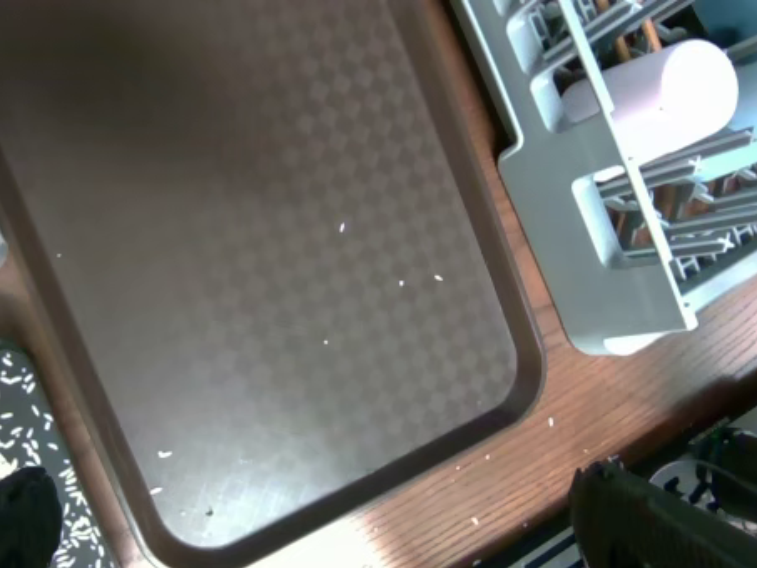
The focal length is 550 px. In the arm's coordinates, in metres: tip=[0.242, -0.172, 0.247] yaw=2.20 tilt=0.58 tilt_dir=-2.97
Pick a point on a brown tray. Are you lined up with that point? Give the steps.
Brown tray: pixel (219, 147)
Spot straight below the gripper: (194, 377)
Gap right in the image ≈ 0.012 m
Gap up in the image ≈ 0.146 m
Image right, in the arm's axes = (cos(yaw), sin(yaw)) = (cos(2.20), sin(2.20)) = (-0.589, 0.808)
Image up, in the arm's axes = (-sin(yaw), cos(yaw)) = (-0.808, -0.589)
Move = gap right × image right + gap up × image up = 0.012 × (-0.589, 0.808) + 0.146 × (-0.808, -0.589) = (-0.125, -0.076) m
New position = tip + move = (0.242, -0.172) + (-0.125, -0.076) = (0.117, -0.248) m
Distance to move = √((-0.125)² + (-0.076)²) = 0.146 m
Lined up (within 0.02 m)? 0.146 ≥ 0.02, so no
